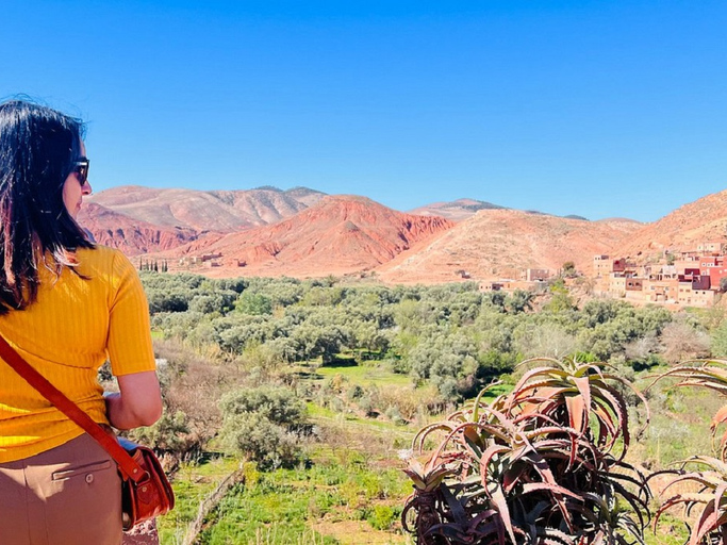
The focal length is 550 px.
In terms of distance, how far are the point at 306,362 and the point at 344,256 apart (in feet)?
177

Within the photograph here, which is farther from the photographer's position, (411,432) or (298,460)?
(411,432)

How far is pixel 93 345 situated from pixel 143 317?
0.14m

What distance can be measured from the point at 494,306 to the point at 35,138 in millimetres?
29269

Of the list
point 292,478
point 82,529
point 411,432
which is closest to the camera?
point 82,529

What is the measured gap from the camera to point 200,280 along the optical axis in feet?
150

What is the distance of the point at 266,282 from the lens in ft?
159

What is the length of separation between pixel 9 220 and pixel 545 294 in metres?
36.3

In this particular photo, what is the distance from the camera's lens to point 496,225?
70797 mm

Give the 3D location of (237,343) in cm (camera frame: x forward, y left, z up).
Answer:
(2006, 450, -255)

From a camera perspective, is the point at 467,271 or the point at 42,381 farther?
the point at 467,271

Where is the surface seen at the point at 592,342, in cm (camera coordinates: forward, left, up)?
(1880, -788, -240)

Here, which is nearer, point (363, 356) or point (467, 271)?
point (363, 356)

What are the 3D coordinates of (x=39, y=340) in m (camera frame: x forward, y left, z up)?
(1.41, 0.81, -0.17)

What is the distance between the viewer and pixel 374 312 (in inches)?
1118

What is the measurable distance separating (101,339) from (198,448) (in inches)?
390

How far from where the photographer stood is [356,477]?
924 cm

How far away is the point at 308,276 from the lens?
61227 mm

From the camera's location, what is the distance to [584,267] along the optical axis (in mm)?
51849

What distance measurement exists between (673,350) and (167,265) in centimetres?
6767

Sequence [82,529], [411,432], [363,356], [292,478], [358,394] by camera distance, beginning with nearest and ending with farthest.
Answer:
[82,529] → [292,478] → [411,432] → [358,394] → [363,356]

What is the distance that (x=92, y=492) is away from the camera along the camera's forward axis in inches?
54.9

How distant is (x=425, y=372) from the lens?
1702 cm
